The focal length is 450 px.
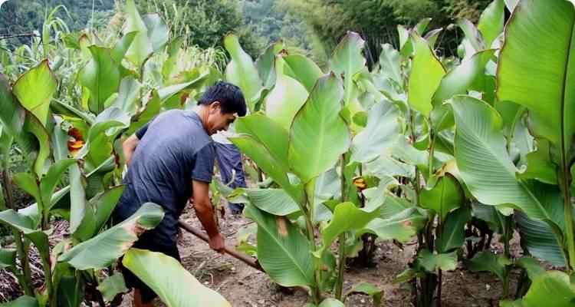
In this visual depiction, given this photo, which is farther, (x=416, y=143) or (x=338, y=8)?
(x=338, y=8)

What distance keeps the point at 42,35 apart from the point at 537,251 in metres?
3.05

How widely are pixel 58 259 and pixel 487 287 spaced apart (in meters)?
2.10

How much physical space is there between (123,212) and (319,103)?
1281 mm

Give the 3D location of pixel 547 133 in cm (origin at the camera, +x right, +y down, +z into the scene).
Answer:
(70, -5, 122)

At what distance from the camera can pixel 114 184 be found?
2613 millimetres

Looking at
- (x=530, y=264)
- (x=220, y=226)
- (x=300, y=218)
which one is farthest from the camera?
(x=220, y=226)

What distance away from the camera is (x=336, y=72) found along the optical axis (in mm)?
2203

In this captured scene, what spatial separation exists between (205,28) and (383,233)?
838 inches

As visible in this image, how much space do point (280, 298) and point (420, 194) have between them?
1098 millimetres

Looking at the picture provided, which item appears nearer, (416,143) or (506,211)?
(506,211)

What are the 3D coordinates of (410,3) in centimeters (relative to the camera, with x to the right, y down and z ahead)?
(383, -467, 1410)

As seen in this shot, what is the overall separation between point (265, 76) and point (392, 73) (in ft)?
2.83

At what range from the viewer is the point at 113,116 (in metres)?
1.80

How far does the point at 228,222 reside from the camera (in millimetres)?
3746

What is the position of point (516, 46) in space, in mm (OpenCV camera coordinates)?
(563, -263, 1114)

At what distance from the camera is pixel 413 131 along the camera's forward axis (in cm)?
234

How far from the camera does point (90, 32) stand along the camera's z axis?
3328 mm

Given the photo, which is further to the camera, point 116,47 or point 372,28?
point 372,28

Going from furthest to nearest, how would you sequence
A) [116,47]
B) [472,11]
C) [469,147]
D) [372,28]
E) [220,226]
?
[372,28]
[472,11]
[220,226]
[116,47]
[469,147]

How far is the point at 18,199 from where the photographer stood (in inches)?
134

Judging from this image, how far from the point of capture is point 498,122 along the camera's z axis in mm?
1367

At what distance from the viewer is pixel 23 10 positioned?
5801 millimetres
